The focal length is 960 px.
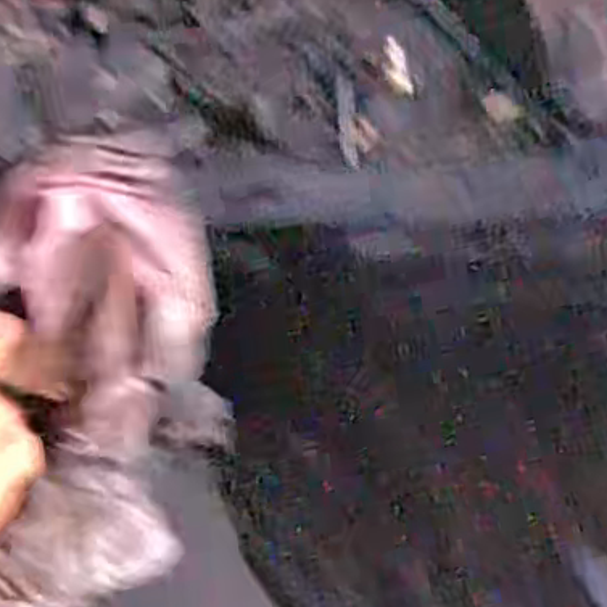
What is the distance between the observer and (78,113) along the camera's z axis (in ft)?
2.264

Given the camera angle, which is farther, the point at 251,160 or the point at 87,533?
the point at 251,160

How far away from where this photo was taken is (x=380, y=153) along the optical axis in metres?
0.647

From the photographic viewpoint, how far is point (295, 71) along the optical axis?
0.668 metres

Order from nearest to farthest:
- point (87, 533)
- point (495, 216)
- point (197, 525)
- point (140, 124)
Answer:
1. point (87, 533)
2. point (197, 525)
3. point (495, 216)
4. point (140, 124)

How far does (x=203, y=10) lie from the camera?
70.9 cm

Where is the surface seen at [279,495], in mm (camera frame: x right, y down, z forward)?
(-13, 99, 500)

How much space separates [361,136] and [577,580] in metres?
0.317

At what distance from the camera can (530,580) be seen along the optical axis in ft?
1.692

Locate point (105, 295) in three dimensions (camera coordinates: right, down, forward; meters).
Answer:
(-0.105, -0.004, 0.507)

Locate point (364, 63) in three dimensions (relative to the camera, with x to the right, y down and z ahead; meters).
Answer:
(0.044, -0.172, 0.686)

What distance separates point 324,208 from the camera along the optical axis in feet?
1.960

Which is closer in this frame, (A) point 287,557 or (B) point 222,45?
(A) point 287,557

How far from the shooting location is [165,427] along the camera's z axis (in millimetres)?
485

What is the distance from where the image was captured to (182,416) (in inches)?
19.12

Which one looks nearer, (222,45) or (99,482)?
(99,482)

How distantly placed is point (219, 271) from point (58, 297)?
0.296 ft

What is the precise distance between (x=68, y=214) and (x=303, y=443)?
0.172 meters

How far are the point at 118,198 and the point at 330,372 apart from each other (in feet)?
0.491

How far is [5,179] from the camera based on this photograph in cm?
49.0

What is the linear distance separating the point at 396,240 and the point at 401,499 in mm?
163

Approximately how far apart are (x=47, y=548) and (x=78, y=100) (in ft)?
1.206

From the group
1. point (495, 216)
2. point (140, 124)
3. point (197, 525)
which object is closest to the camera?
point (197, 525)
